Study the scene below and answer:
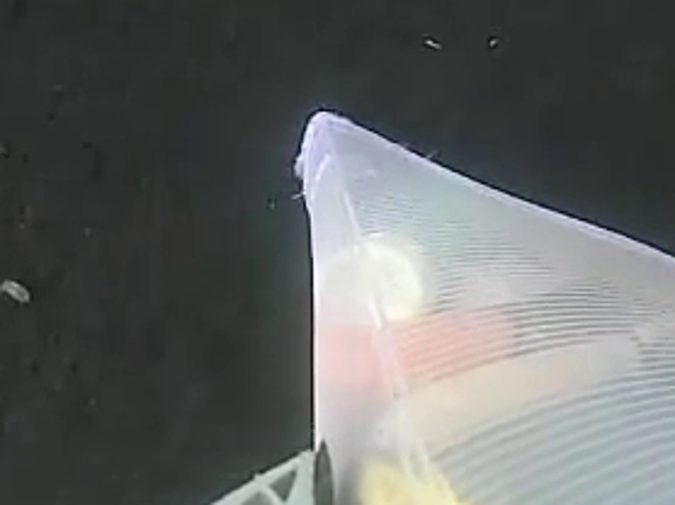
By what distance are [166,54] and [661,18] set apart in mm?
131

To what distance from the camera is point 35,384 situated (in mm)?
285

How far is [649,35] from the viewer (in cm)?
29.5

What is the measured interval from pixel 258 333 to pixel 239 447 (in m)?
0.03

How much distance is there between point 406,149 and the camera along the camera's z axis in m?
0.28

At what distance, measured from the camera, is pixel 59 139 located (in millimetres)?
289

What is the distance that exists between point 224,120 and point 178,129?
0.01m

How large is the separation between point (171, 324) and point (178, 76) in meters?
0.06

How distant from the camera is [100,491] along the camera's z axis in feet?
0.93

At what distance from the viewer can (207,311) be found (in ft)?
0.94

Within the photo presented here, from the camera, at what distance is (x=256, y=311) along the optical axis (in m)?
0.29

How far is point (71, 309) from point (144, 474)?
0.05 m

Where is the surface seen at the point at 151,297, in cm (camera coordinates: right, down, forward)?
(-4.7, 1.2, 28.7)

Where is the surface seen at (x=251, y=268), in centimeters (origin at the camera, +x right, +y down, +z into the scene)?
(-2.2, 0.4, 28.9)

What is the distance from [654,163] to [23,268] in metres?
0.17

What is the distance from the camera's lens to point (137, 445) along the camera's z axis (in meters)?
0.28

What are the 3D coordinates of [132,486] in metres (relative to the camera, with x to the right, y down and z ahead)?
(-0.052, 0.060, 0.284)

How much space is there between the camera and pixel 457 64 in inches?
11.52
